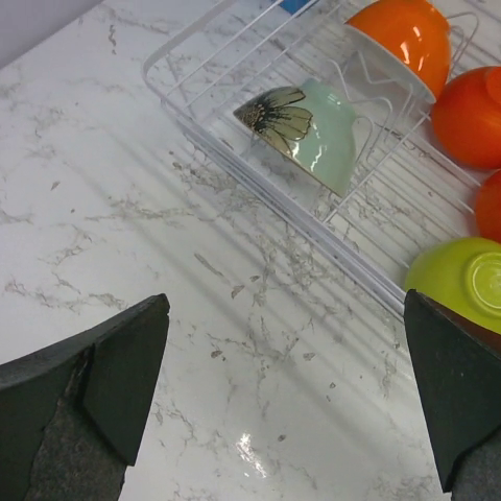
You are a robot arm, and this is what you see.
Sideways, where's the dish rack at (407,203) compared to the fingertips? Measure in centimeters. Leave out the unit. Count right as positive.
12.5
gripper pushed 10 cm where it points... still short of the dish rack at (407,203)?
Yes
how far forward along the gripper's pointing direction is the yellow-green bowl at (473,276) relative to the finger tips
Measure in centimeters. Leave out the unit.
10.5
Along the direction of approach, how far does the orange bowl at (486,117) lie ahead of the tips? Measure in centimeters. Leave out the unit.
26.0
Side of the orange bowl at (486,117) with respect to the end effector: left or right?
right
